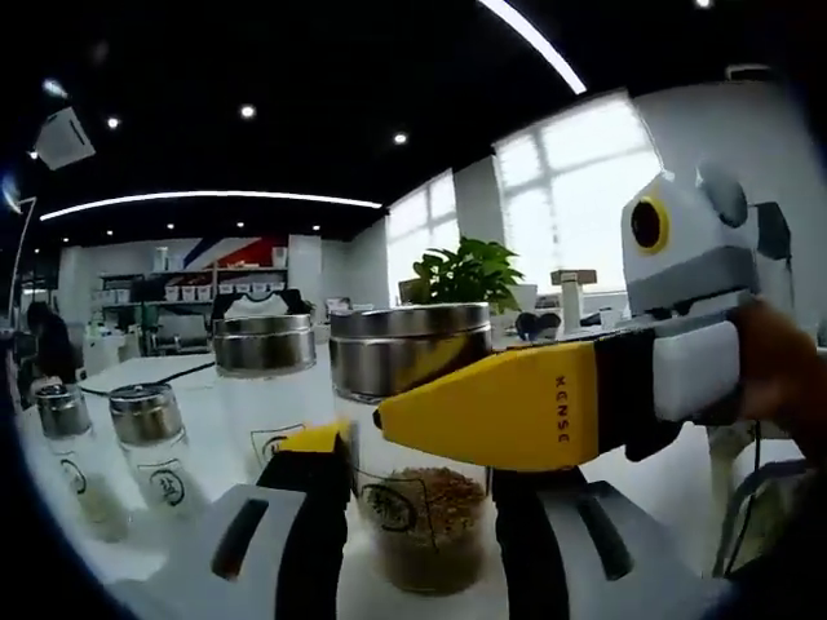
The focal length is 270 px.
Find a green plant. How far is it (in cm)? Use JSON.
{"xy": [474, 271], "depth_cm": 85.4}
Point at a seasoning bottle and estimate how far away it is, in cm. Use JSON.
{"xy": [420, 504], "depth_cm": 6.9}
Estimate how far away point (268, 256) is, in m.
4.582
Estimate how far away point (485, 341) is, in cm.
7.7
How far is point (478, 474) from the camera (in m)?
0.072
